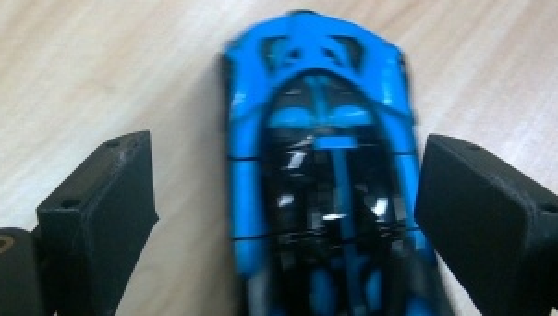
Can you tell if the spot at (307, 163) is more than 6 cm away from the camera? (Y/N) -> Y
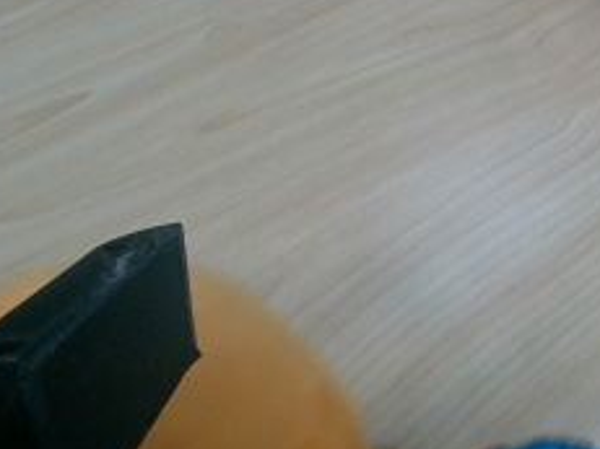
Can you tell if the spot at (289, 169) is more than 40 cm away from the camera? (Y/N) -> N
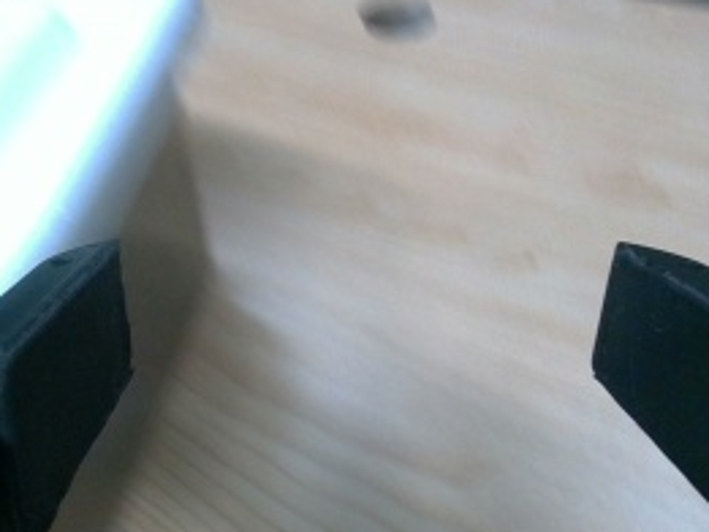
Can you tell if the spot at (351, 85) is more than 60 cm away from the camera? (Y/N) -> N
